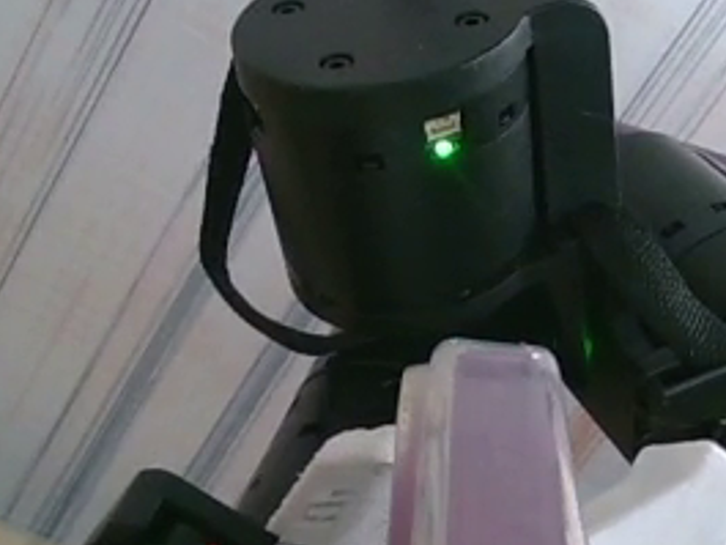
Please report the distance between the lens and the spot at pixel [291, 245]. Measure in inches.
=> roughly 8.8 inches
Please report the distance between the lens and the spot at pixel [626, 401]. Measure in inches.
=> roughly 8.8 inches
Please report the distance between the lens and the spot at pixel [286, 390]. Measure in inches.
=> roughly 29.5 inches
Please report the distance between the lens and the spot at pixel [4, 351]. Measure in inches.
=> roughly 28.5 inches
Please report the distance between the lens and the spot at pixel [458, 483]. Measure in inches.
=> roughly 2.9 inches
